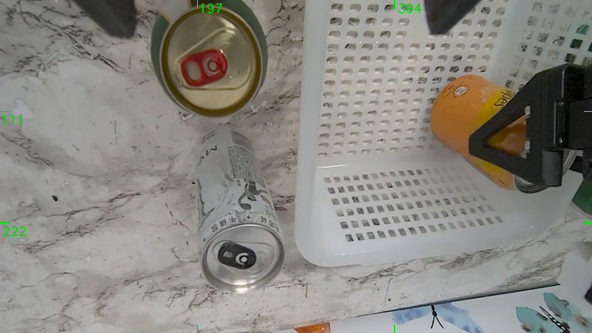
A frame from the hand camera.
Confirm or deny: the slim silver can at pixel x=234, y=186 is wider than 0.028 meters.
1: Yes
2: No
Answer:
1
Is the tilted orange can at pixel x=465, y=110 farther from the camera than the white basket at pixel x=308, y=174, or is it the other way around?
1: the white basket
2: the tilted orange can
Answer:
2
